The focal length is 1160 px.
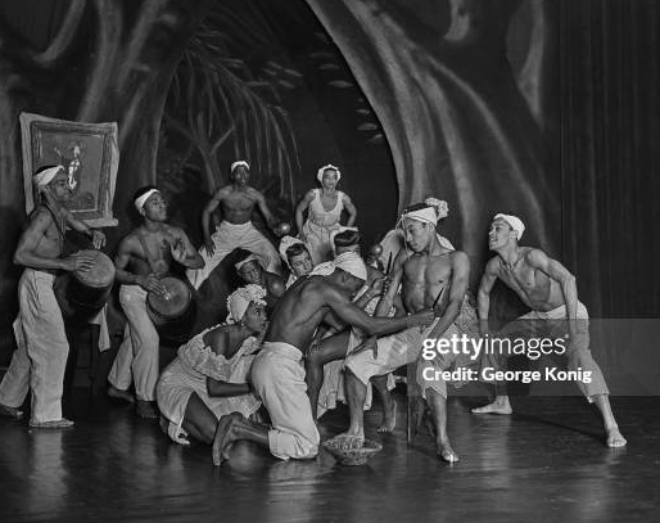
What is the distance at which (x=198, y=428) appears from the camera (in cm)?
647

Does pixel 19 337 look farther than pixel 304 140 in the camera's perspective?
No

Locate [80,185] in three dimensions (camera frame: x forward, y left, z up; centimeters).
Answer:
(915, 198, 60)

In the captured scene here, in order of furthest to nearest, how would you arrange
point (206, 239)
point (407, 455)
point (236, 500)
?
point (206, 239) > point (407, 455) > point (236, 500)

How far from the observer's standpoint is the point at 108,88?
972 cm

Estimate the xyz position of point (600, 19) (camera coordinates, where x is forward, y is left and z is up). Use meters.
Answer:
(9.84, -2.31, 2.06)

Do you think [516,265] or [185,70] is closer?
[516,265]

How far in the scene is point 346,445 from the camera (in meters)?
6.17

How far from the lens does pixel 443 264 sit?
654 centimetres

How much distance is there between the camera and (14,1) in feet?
31.5

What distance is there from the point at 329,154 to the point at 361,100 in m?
0.57

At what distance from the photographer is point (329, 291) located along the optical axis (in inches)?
245

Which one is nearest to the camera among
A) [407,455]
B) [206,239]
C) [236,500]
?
[236,500]

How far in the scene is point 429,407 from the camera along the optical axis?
624 centimetres

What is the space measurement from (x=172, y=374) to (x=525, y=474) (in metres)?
2.05

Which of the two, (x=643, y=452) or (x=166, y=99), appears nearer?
(x=643, y=452)

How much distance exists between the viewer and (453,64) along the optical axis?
10139mm

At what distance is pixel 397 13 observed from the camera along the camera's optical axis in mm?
10069

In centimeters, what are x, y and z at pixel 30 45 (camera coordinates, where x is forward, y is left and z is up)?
(960, 249, 179)

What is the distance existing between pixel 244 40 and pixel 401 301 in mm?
4241

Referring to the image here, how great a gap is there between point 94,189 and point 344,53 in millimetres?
2536

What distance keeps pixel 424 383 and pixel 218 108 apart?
4800 mm

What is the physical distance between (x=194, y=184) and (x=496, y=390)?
12.1ft
